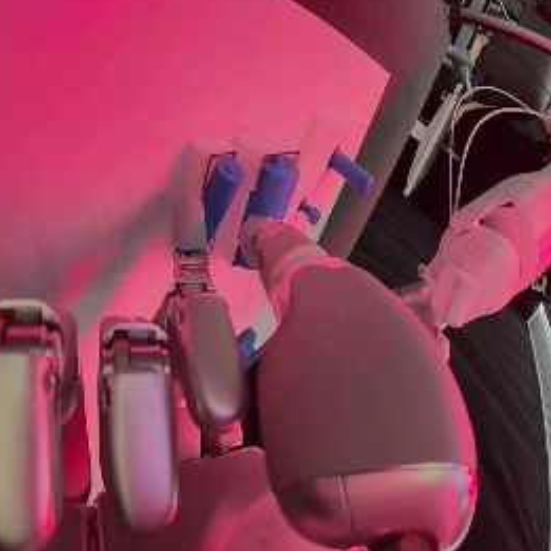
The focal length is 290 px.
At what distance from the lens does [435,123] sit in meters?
1.398

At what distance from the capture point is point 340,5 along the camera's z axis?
157mm

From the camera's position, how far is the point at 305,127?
19.8 cm

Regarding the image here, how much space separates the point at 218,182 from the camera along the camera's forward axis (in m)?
0.122

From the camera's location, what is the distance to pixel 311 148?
0.723ft

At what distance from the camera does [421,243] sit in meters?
1.952

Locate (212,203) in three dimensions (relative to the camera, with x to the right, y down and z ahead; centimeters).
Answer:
(-2.9, -2.7, 12.6)

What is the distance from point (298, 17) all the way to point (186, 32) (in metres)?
0.075

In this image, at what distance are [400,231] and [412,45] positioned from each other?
1728 mm

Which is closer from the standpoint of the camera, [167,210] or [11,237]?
[11,237]

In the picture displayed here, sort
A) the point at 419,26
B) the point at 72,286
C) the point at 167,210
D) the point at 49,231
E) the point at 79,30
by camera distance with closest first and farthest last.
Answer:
1. the point at 79,30
2. the point at 49,231
3. the point at 72,286
4. the point at 167,210
5. the point at 419,26

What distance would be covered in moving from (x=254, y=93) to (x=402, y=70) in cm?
29.8

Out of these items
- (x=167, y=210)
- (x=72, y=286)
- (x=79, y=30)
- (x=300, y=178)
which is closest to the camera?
(x=79, y=30)

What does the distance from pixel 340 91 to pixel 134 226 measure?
18.6 centimetres

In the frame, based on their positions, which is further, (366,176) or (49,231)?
(366,176)

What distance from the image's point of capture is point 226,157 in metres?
0.126

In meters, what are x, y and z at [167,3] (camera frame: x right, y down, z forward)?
(-0.035, -0.078, 0.078)

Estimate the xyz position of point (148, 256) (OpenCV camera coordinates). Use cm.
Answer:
(-6.6, -0.8, 13.8)

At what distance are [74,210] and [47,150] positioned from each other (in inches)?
0.92

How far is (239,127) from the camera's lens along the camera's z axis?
0.144 m

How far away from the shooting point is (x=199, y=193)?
0.423 feet

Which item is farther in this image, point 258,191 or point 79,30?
point 258,191

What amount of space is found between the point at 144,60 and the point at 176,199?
5.9 centimetres
